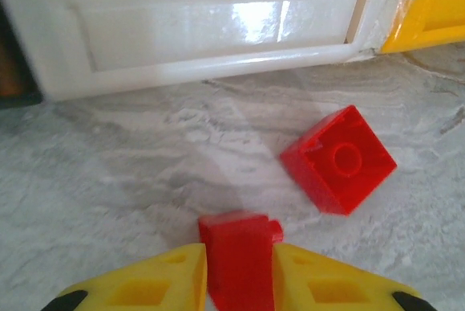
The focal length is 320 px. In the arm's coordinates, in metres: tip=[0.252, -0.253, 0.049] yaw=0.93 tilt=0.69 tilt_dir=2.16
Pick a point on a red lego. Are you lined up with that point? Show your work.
Red lego: pixel (235, 263)
Spot straight below the gripper: (235, 259)
Error right in the image ≈ 0.000 m
Error up in the image ≈ -0.001 m
Image right, in the arm's axes = (cos(yaw), sin(yaw)) = (cos(0.93), sin(0.93)) = (0.598, 0.802)
Image up, in the arm's axes = (-sin(yaw), cos(yaw)) = (-0.802, 0.598)
Move = error right × image right + error up × image up = 0.000 × (0.598, 0.802) + (-0.001) × (-0.802, 0.598) = (0.001, -0.001) m
New position = tip + move = (0.252, -0.253) + (0.001, -0.001) = (0.253, -0.254) m
Length of the move = √(0.001² + (-0.001)²) = 0.001 m
Lined up (within 0.02 m)? 0.001 < 0.02, so yes
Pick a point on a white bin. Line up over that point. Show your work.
White bin: pixel (215, 26)
Spot straight below the gripper: (235, 259)
Error right in the image ≈ -0.010 m
Error up in the image ≈ 0.071 m
Image right, in the arm's axes = (cos(yaw), sin(yaw)) = (cos(0.93), sin(0.93)) = (0.598, 0.802)
Image up, in the arm's axes = (-sin(yaw), cos(yaw)) = (-0.802, 0.598)
Move = error right × image right + error up × image up = -0.010 × (0.598, 0.802) + 0.071 × (-0.802, 0.598) = (-0.063, 0.034) m
New position = tip + move = (0.252, -0.253) + (-0.063, 0.034) = (0.189, -0.219) m
Length of the move = √((-0.063)² + 0.034²) = 0.072 m
Lined up before the move (within 0.02 m)? 0.072 ≥ 0.02, so no
